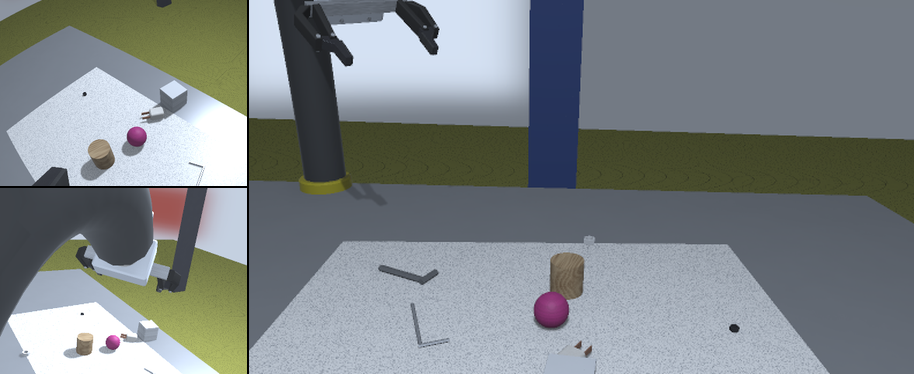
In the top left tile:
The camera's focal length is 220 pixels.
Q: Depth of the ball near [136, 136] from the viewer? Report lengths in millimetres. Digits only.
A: 403
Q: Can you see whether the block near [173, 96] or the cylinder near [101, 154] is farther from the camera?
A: block
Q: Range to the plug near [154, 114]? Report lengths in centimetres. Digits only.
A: 45.8
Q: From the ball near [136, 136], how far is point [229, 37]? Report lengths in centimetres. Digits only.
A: 211.1
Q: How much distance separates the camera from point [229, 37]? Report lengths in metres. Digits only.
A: 2.075
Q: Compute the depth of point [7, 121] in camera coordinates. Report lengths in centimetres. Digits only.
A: 54.8
